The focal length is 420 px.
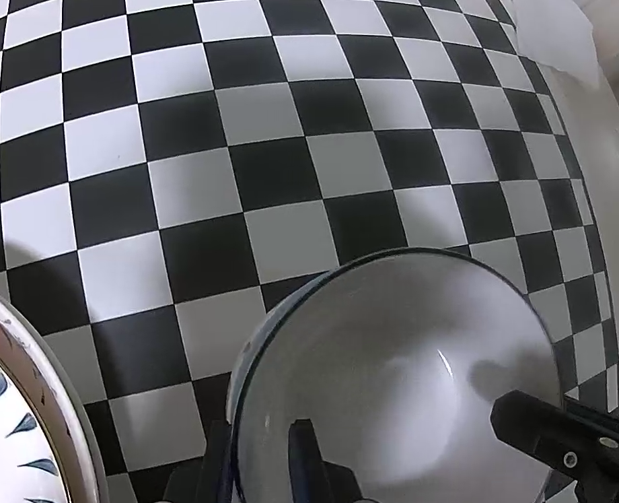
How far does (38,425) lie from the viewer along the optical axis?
0.135 m

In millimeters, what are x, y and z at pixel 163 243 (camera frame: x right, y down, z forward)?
(-74, -6, 201)

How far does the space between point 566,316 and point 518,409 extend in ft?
0.620

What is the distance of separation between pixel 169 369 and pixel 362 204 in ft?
0.455

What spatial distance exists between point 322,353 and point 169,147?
5.48 inches

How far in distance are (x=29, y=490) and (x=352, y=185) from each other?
23.5cm

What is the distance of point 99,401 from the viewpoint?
17.6 cm

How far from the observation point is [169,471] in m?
0.178

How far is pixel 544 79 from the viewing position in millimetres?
315

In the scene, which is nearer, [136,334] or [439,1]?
[136,334]

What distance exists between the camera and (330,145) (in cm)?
23.7

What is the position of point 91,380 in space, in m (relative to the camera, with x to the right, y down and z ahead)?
(-0.109, 0.062, 0.178)

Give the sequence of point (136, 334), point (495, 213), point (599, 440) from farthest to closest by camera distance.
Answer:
point (495, 213) → point (136, 334) → point (599, 440)

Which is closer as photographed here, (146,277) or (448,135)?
(146,277)

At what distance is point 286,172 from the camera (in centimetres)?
22.7

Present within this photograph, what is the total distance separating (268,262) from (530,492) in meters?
0.165

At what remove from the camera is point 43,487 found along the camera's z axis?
133 mm

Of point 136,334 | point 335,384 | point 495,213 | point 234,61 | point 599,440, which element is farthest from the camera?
point 495,213

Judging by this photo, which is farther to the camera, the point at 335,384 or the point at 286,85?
the point at 286,85

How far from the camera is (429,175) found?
252 mm

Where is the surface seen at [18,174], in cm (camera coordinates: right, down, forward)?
(-16.0, -5.2, 18.7)

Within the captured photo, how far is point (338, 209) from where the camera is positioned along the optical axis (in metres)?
0.230

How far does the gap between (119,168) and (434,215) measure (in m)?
0.185
